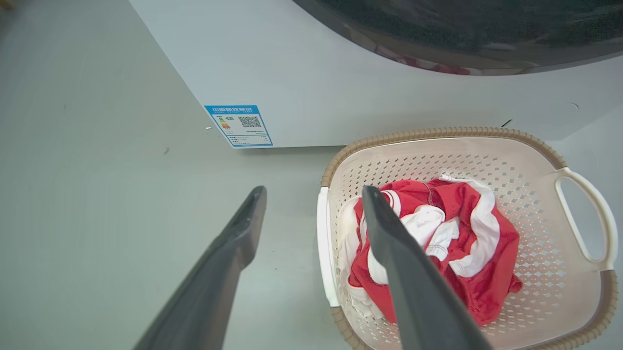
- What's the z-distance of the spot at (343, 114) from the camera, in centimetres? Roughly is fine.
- 35 centimetres
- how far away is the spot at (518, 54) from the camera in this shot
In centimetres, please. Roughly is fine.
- 21 centimetres
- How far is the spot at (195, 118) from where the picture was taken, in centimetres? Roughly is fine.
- 52 centimetres
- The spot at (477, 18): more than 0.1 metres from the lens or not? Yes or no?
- yes
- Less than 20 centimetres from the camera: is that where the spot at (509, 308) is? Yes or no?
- no
